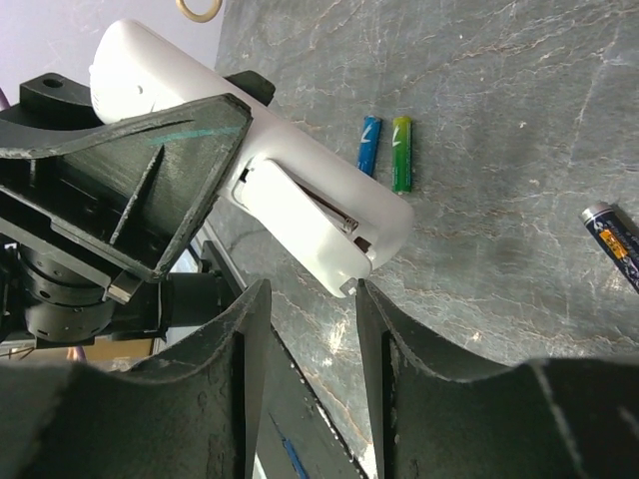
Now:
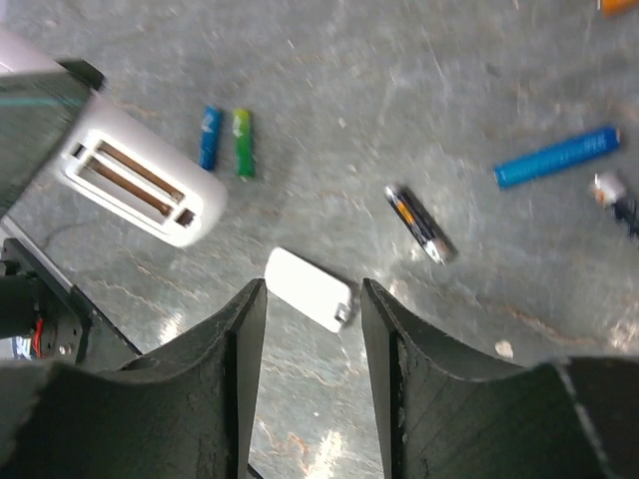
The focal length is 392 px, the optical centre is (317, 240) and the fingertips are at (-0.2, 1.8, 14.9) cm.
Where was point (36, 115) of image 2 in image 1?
[199, 147]
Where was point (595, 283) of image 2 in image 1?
out of view
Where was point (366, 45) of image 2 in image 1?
[564, 20]
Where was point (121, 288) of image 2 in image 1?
[282, 295]
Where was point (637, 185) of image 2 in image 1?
out of view
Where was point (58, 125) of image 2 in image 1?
[219, 155]
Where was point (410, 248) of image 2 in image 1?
[617, 293]
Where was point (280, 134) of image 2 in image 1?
[443, 142]
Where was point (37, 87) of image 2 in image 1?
[198, 119]
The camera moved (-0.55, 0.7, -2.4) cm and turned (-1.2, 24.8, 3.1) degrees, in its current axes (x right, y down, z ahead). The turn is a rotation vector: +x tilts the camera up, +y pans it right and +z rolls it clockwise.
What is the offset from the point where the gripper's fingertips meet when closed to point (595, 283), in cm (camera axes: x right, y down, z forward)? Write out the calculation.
In image 1: out of view, so can't triangulate
Depth ≈ 14.9 cm
Right of the camera = (x - centre x) · depth / focal length = (595 - 317) · 14.9 / 392 = 10.6 cm
Down from the camera = (y - centre y) · depth / focal length = (283 - 240) · 14.9 / 392 = 1.6 cm
Offset = (right, down, depth) - fingertips = (10.6, 1.6, 14.9) - (-0.2, 1.8, 14.9) = (10.8, -0.2, 0.0) cm
Would closing now pinch that exact spot? no
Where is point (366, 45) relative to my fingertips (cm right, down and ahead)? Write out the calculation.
In image 1: (564, 20)
Lens distortion: small
Corrected for the turn = (564, 20) rotated by (1.2, -24.8, -3.1) degrees = (359, 34)
Shift in y = 34 - 45 = -11 px
Pixels from centre = 34 - 240 = -206 px
Depth = (focal length · move down - pixels from centre · move ahead) / shift = (392 · 0.7 - (-206) · (-2.4)) / (-11) = (274.4 - 494.4) / (-11) = -220 / (-11) = 20.0 cm
Right of the camera = (x - centre x) · depth / focal length = (366 - 317) · 20.0 / 392 = 2.5 cm
Down from the camera = (y - centre y) · depth / focal length = (45 - 240) · 20.0 / 392 = -9.9 cm
Offset = (right, down, depth) - fingertips = (2.5, -9.9, 20.0) - (-0.2, 1.8, 14.9) = (2.7, -11.7, 5.1) cm
Would closing now pinch that exact spot? no
